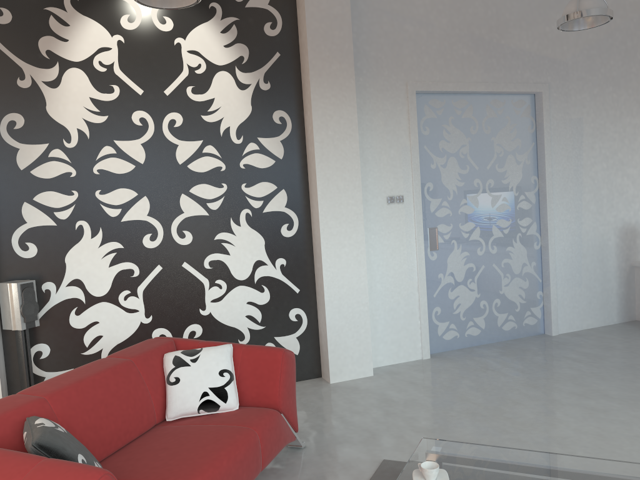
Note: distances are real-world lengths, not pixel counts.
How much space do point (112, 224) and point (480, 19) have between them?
382cm

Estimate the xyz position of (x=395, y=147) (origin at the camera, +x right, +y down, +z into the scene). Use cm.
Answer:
(68, -83, 500)

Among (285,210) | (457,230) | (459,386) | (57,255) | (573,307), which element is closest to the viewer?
(57,255)

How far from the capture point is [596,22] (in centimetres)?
419

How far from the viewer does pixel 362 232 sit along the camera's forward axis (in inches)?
185

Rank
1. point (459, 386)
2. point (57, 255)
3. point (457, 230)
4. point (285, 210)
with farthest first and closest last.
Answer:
point (457, 230)
point (285, 210)
point (459, 386)
point (57, 255)

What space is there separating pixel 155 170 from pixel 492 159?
3214 mm

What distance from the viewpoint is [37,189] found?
4.01 meters

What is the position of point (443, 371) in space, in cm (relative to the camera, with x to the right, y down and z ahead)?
(106, 113, 477)

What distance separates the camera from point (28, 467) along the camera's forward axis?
188 centimetres

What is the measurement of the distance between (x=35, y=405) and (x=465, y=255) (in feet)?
13.3

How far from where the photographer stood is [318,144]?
4531 mm

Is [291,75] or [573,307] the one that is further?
[573,307]

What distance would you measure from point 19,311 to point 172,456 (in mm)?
1883

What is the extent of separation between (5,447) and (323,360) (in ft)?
9.37

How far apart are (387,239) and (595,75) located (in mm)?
2929

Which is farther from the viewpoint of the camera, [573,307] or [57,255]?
[573,307]

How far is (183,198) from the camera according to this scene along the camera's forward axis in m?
4.37

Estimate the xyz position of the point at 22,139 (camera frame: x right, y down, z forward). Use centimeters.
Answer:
(-213, -72, 396)

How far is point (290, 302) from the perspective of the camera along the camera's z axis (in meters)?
4.71

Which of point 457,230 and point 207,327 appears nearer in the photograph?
point 207,327

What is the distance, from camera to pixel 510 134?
5.53m

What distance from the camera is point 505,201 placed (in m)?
5.54
